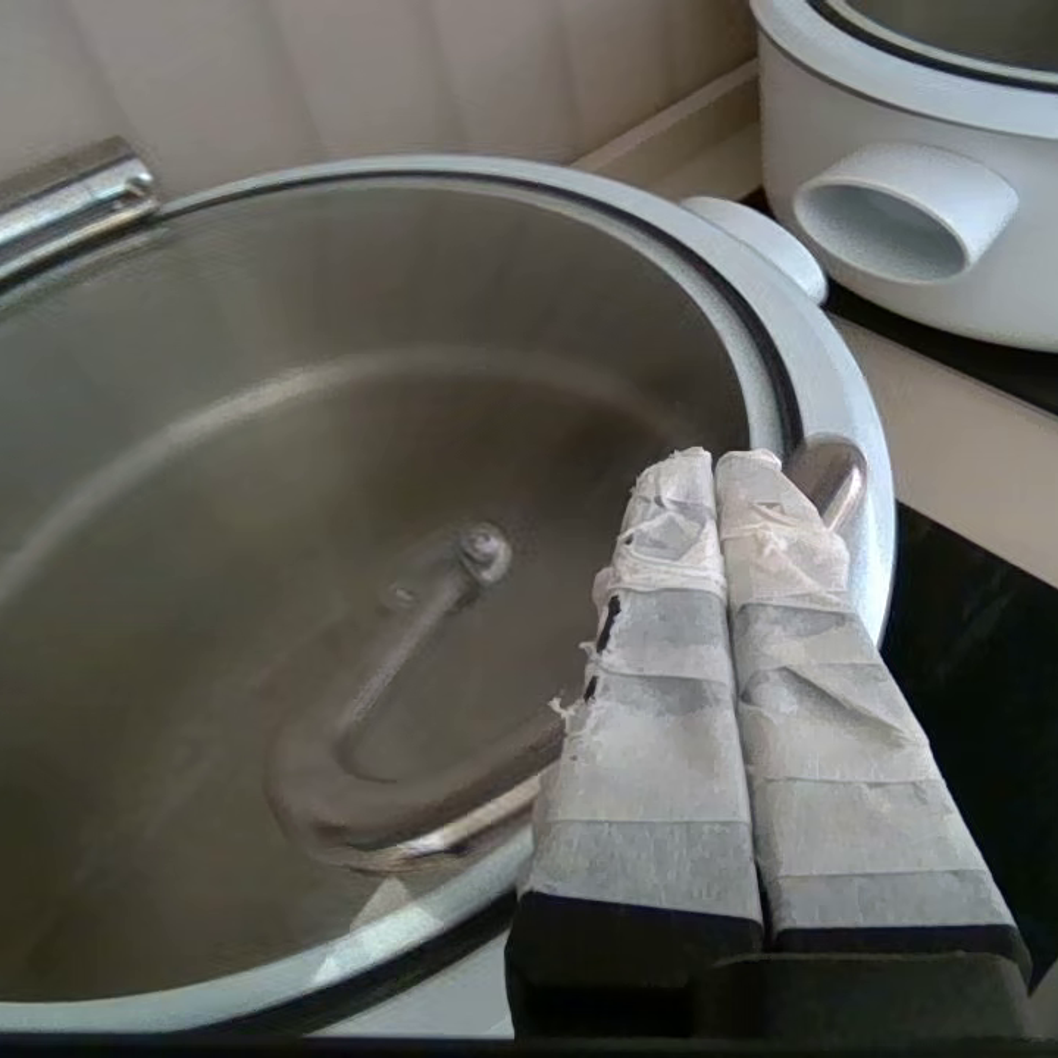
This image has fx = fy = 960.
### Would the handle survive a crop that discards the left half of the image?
yes

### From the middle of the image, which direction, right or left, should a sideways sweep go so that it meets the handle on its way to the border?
right

